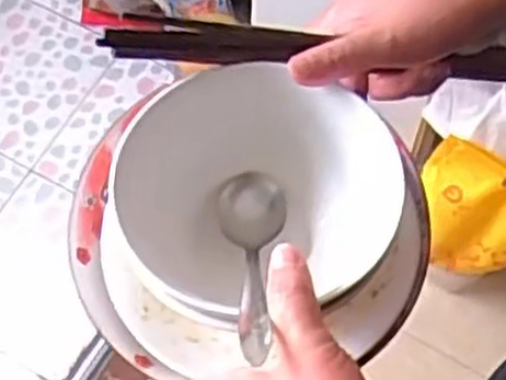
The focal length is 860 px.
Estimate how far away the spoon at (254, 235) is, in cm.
42.6
